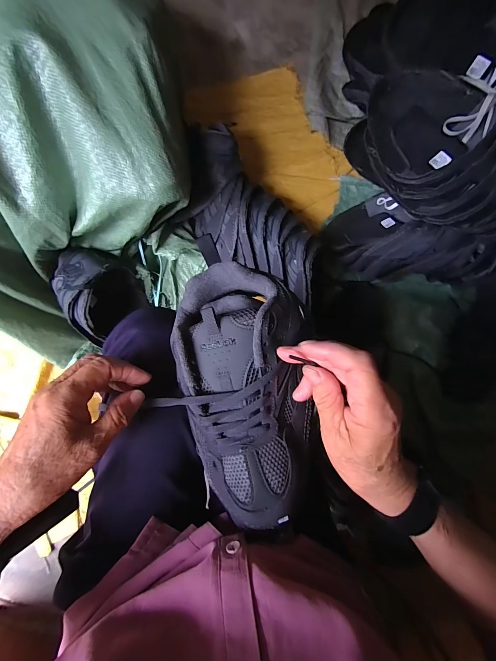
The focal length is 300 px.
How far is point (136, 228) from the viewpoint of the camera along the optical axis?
557 millimetres

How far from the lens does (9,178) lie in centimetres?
45.3

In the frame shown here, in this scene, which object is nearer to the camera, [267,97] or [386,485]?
[386,485]

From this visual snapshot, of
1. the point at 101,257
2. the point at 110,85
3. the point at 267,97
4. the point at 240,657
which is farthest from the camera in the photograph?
the point at 267,97

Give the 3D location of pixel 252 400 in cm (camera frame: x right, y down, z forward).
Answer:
(0.5, 6.4, 26.3)

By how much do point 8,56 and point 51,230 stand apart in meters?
0.215

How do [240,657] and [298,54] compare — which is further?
[298,54]

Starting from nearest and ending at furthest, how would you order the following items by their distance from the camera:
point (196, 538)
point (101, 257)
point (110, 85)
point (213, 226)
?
point (196, 538), point (110, 85), point (101, 257), point (213, 226)

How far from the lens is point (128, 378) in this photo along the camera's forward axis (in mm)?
271

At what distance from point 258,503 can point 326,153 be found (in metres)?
0.884

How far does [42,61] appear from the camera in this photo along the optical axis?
425mm

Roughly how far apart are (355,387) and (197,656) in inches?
8.65

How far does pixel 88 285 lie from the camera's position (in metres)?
0.585

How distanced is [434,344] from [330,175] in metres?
0.545

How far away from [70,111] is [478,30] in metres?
0.669

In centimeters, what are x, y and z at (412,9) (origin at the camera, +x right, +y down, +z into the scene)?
(28.4, -55.0, 53.7)

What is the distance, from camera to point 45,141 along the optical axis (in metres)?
0.455

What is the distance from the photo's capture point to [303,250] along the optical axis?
2.091 feet

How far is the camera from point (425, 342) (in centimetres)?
80.6

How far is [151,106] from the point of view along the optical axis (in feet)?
1.580

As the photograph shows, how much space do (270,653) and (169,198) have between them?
0.557 m

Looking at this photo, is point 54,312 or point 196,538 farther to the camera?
point 54,312

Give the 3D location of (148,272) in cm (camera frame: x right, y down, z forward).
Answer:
(-23.8, -13.6, 72.6)
